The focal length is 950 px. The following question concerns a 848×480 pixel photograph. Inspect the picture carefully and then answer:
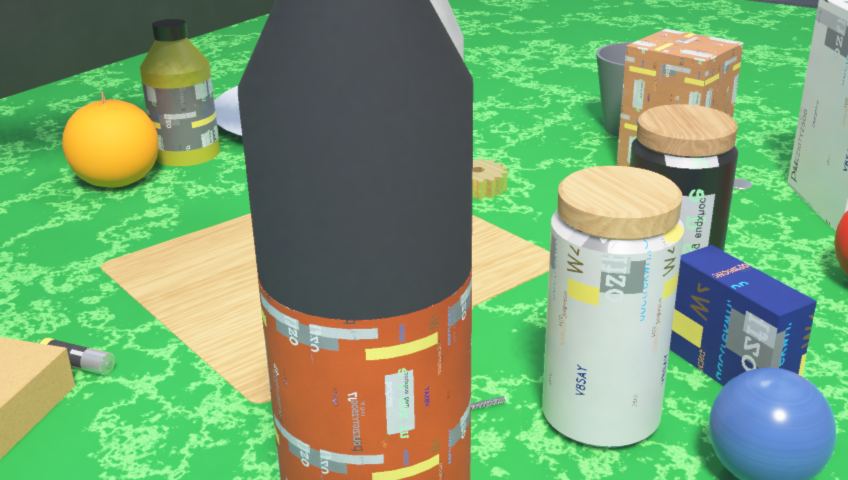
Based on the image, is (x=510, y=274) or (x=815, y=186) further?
(x=815, y=186)

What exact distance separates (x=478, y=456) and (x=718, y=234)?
0.231 metres

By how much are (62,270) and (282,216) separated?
1.422ft

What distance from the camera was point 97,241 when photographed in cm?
75.6

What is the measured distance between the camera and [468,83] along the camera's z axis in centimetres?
34.6

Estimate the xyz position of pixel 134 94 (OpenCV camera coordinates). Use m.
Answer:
(-0.330, -0.166, 1.084)

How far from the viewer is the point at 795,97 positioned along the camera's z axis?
1.037 m

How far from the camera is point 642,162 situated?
2.012 ft

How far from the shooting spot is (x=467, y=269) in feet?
1.235

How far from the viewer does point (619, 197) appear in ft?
1.545

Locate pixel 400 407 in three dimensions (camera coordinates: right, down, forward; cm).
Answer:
(-0.9, 6.6, 37.3)

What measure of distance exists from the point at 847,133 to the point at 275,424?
523 millimetres

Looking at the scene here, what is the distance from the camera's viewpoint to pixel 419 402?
37.6 cm

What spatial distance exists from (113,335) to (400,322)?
13.45 inches

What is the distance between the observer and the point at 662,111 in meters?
0.630

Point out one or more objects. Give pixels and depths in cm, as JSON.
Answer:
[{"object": "bottle", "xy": [179, 97], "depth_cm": 86.2}, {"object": "jar", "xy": [611, 303], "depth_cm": 47.4}]

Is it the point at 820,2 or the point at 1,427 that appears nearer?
the point at 1,427
